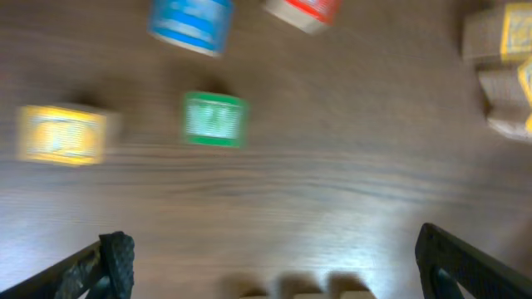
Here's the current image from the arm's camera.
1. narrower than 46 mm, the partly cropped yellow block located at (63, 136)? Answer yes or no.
yes
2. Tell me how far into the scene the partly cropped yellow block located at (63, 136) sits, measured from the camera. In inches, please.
approximately 5.9 in
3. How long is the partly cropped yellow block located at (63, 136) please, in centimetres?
approximately 5.8 cm
